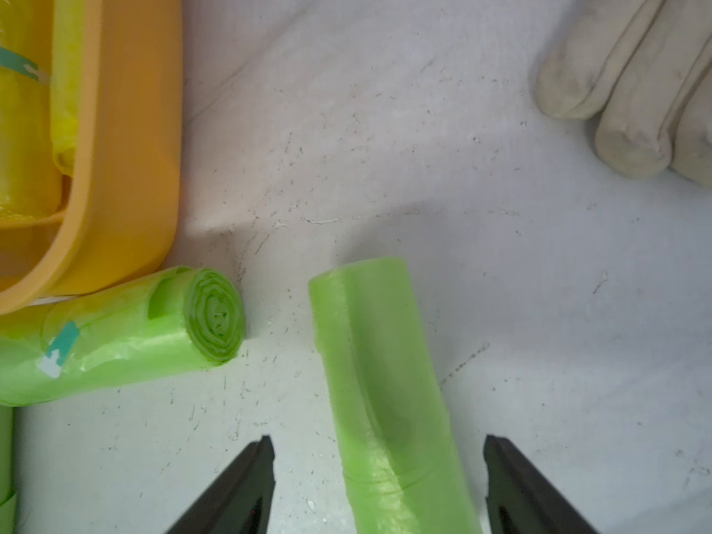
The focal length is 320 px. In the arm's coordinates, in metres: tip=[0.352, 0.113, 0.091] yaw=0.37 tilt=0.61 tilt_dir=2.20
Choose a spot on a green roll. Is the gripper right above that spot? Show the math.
Green roll: at (382, 372)
Spot straight below the gripper: (391, 422)
Gap right in the image ≈ -0.004 m
Gap up in the image ≈ 0.018 m
Image right, in the arm's axes = (cos(yaw), sin(yaw)) = (cos(0.37), sin(0.37)) = (0.932, 0.362)
Image up, in the arm's axes = (-sin(yaw), cos(yaw)) = (-0.362, 0.932)
Move = gap right × image right + gap up × image up = -0.004 × (0.932, 0.362) + 0.018 × (-0.362, 0.932) = (-0.010, 0.015) m
Goal = tip + move = (0.352, 0.113) + (-0.010, 0.015) = (0.342, 0.128) m
Length of the move = √((-0.010)² + 0.015²) = 0.018 m
Lined up (within 0.02 m)? 0.018 < 0.02, so yes
